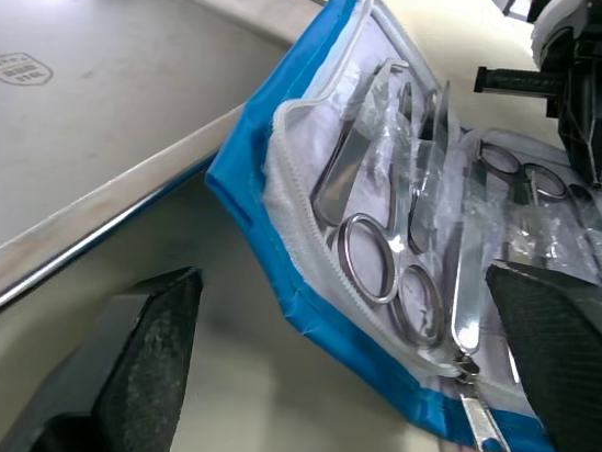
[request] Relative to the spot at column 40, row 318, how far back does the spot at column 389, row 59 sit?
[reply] Approximately 7.3 cm
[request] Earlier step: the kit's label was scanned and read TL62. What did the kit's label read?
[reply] TL62
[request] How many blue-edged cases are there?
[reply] One
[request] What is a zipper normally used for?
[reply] It is used to open and close things like bags and cases.
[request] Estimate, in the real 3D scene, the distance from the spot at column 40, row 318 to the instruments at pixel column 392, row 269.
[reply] Approximately 8.7 cm
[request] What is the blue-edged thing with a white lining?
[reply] A zip-up instrument case
